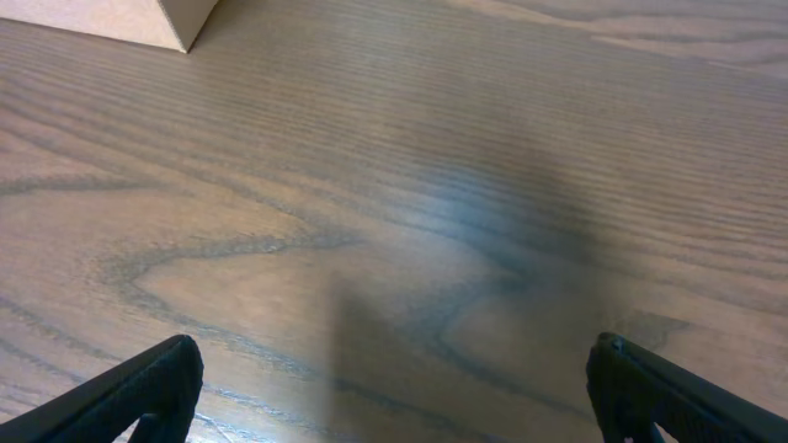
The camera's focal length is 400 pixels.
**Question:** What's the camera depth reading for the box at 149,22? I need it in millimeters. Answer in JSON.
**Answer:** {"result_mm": 221}

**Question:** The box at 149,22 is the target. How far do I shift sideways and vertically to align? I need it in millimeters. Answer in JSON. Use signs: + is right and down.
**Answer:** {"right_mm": -136, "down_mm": -80}

